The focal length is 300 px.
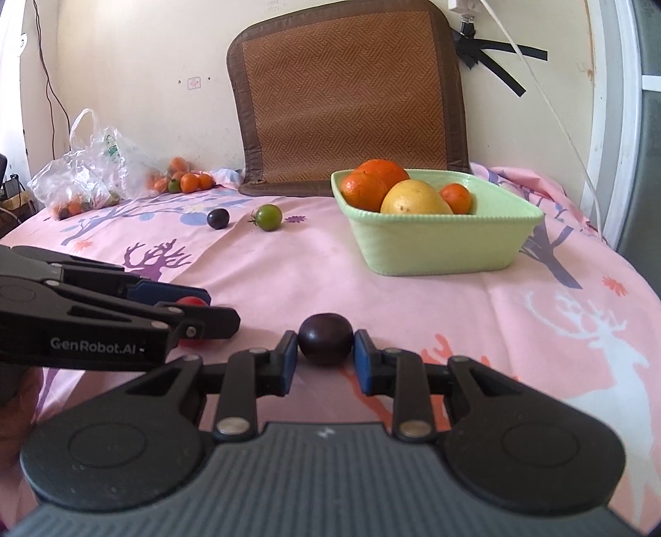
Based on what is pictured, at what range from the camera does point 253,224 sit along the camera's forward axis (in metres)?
0.332

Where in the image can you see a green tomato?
(269, 217)

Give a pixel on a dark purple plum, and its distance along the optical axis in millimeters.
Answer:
[325,339], 141 millimeters

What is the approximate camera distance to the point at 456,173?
0.341 m

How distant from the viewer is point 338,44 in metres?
0.401

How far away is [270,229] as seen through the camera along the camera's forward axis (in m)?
0.318

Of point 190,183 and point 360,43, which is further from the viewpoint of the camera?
point 190,183

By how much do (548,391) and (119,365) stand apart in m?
0.197

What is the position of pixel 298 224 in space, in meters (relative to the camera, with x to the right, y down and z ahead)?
(-0.028, -0.044, 0.336)

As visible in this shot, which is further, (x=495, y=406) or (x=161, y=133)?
(x=161, y=133)

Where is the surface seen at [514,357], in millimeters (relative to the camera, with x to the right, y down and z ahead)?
(110, 54, 146)

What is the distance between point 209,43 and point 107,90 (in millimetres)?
340

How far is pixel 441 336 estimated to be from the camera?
171 mm

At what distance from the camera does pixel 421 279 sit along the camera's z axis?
22.4 centimetres

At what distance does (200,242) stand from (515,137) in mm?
501

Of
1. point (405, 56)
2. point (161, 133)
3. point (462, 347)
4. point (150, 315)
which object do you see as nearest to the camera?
point (150, 315)

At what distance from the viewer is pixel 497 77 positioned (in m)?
0.372

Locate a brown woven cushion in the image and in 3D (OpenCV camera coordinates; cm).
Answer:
(351,99), at (4.5, -26.4, 44.3)

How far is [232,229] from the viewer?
1.020 ft

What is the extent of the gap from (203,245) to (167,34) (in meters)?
0.539

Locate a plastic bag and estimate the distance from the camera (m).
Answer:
(83, 174), 0.485 m

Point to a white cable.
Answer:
[550, 103]

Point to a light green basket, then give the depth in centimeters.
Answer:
(438,248), 21.0 centimeters
